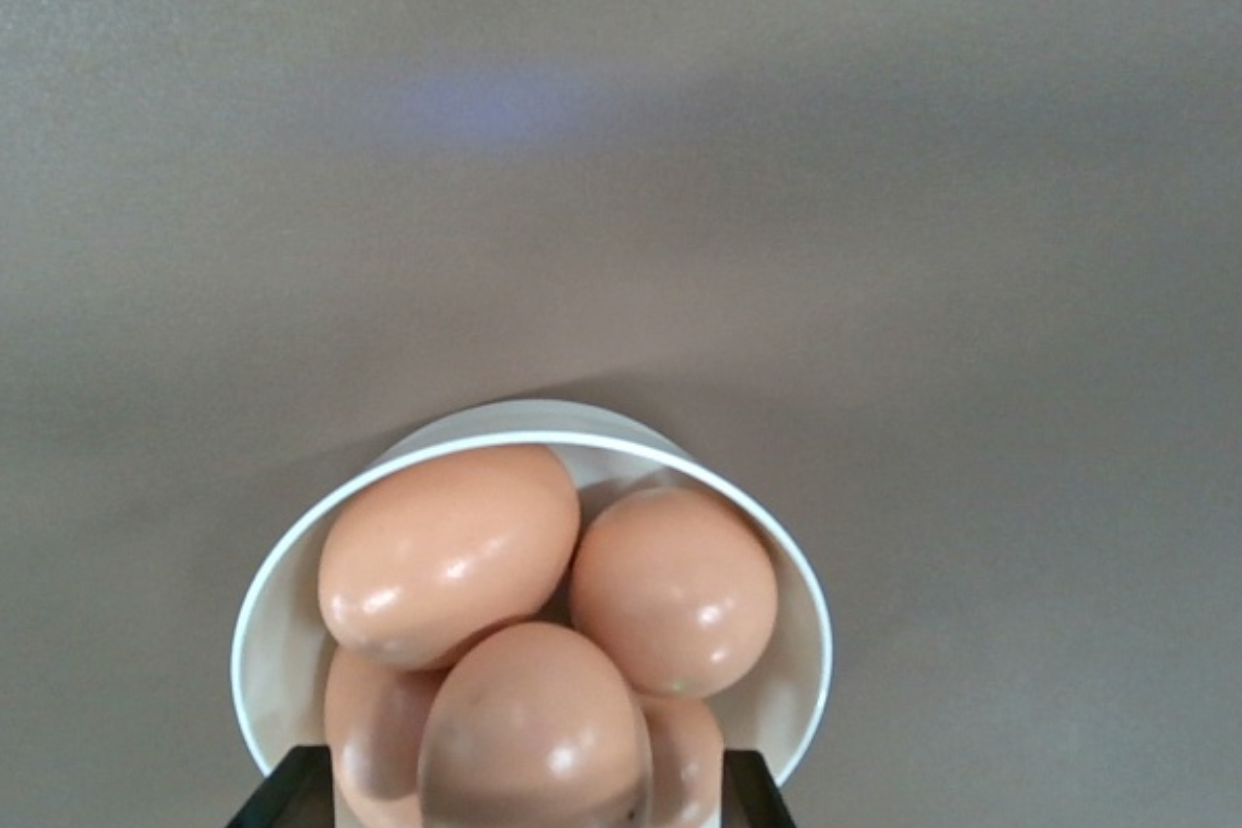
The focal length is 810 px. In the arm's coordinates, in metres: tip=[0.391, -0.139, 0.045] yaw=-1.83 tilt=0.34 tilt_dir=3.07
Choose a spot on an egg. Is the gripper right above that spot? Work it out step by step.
Egg: at (536, 766)
Where the gripper would land: (533, 778)
Error right in the image ≈ 0.001 m
Error up in the image ≈ 0.023 m
Image right, in the arm's axes = (cos(yaw), sin(yaw)) = (cos(-1.83), sin(-1.83)) = (-0.256, -0.967)
Image up, in the arm's axes = (-sin(yaw), cos(yaw)) = (0.967, -0.256)
Move = error right × image right + error up × image up = 0.001 × (-0.256, -0.967) + 0.023 × (0.967, -0.256) = (0.022, -0.007) m
Goal = tip + move = (0.391, -0.139) + (0.022, -0.007) = (0.413, -0.146) m
Distance to move = √(0.022² + (-0.007)²) = 0.023 m
Lined up (within 0.02 m)? 0.023 ≥ 0.02, so no
